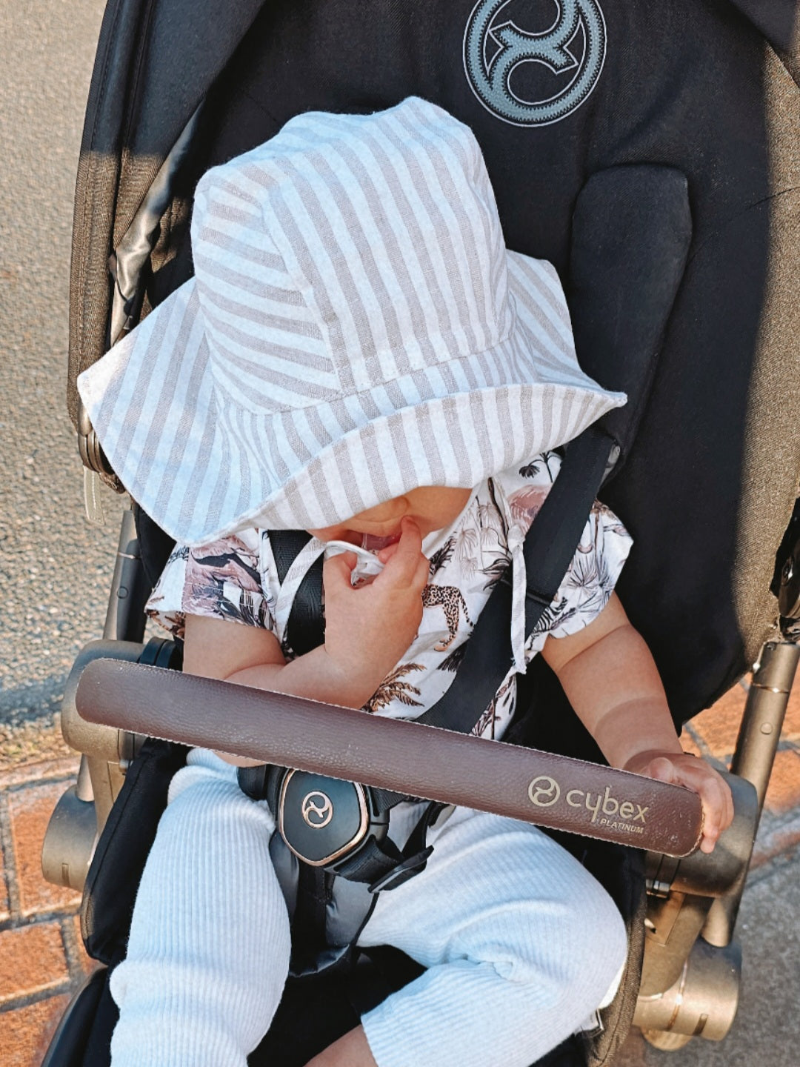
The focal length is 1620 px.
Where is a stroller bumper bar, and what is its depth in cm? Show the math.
Position in the image: (392, 753)
Endpoints: (80, 685), (698, 826)
Span in pixels = sqrt((698 - 80)**2 + (826 - 685)**2) = 634 px
True span ~ 30.0 cm
Distance from the camera = focal length * true span / span in pixels = 1620 * 30.0 / 634 = 76.7 cm
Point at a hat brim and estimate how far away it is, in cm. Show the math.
Position in the image: (308, 465)
Endpoints: (104, 448), (624, 397)
Span in pixels = sqrt((624 - 104)**2 + (448 - 397)**2) = 522 px
True span ~ 29.6 cm
Distance from the camera = focal length * true span / span in pixels = 1620 * 29.6 / 522 = 91.9 cm
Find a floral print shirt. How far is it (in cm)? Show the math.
Position in the image: (446, 589)
Endpoints: (147, 606), (621, 567)
Span in pixels = sqrt((621 - 147)**2 + (606 - 567)**2) = 476 px
True span ~ 29.8 cm
Distance from the camera = focal length * true span / span in pixels = 1620 * 29.8 / 476 = 101.4 cm
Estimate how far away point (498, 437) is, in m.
0.873
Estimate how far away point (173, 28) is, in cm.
93.8
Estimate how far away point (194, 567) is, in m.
0.979
